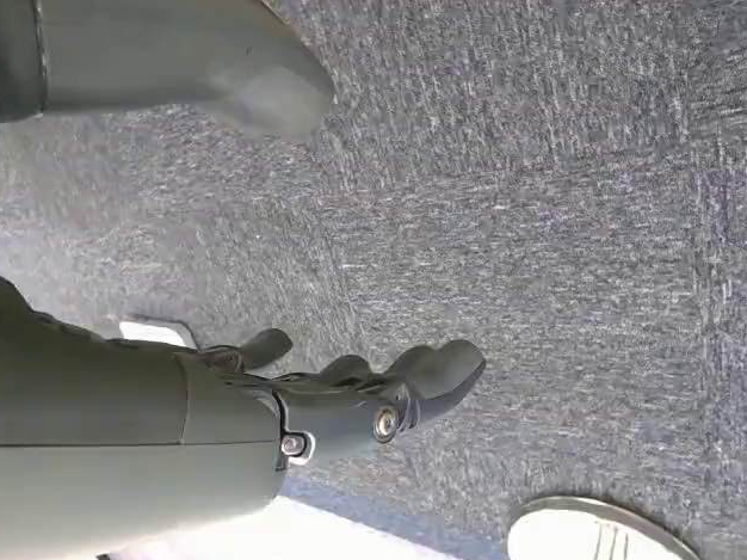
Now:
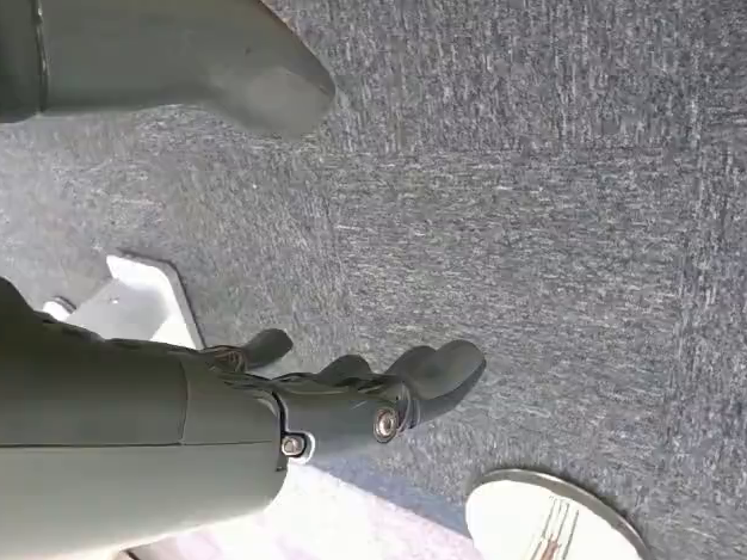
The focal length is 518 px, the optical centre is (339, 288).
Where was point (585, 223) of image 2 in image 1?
[587, 232]
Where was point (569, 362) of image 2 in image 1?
[593, 375]
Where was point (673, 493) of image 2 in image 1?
[725, 504]
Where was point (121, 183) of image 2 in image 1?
[128, 249]
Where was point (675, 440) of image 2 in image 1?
[717, 445]
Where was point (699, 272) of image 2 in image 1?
[711, 266]
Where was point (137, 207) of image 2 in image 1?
[146, 271]
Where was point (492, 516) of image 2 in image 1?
[537, 550]
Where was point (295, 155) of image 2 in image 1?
[294, 201]
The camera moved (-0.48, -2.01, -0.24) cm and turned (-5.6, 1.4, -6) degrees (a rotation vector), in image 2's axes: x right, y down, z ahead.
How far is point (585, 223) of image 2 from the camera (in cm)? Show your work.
Match in image 1: (587, 232)
Lens distortion: small
Without the rotation = (587, 232) rotated by (5.6, -1.4, 6) degrees = (582, 207)
Parallax in y = 207 - 223 = -16 px
Pixels from centre = 207 - 288 = -81 px
Depth = (focal length * move down - pixels from centre * move ahead) / parallax = (518 * (-2.01) - (-81) * (-0.24)) / (-16) = (-1041.18 - 19.44) / (-16) = -1060.62 / (-16) = 66.3 cm
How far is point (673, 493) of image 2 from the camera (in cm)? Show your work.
Match in image 1: (725, 504)
Lens distortion: small
Without the rotation = (725, 504) rotated by (5.6, -1.4, 6) degrees = (671, 480)
Parallax in y = 480 - 493 = -13 px
Pixels from centre = 480 - 288 = 192 px
Depth = (focal length * move down - pixels from centre * move ahead) / parallax = (518 * (-2.01) - 192 * (-0.24)) / (-13) = (-1041.18 - (-46.08)) / (-13) = -995.1 / (-13) = 76.5 cm
